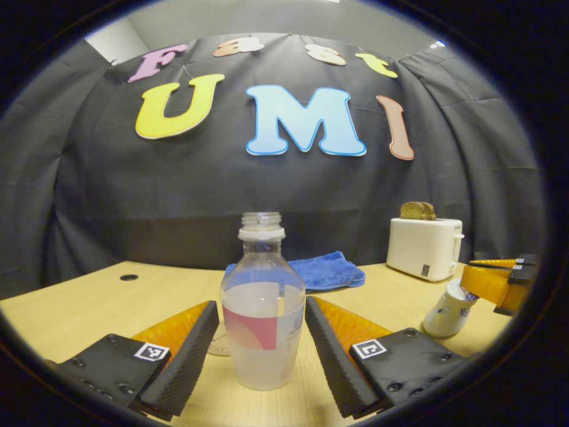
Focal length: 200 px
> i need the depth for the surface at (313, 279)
Close to 42.7 cm.
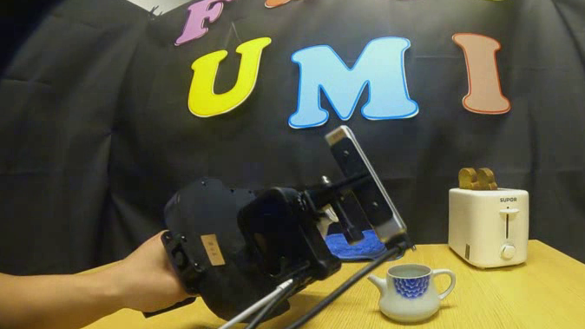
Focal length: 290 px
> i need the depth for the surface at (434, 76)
Close to 68.9 cm.
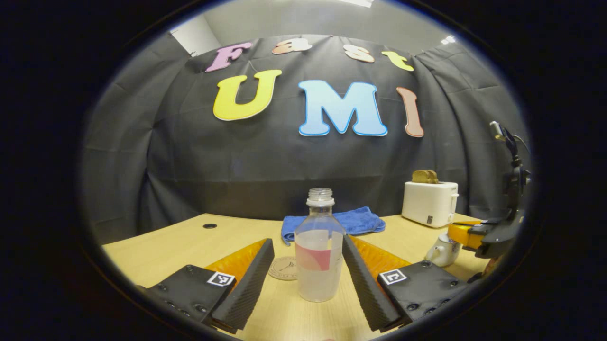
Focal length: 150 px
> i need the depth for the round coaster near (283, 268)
Close to 27.3 cm.
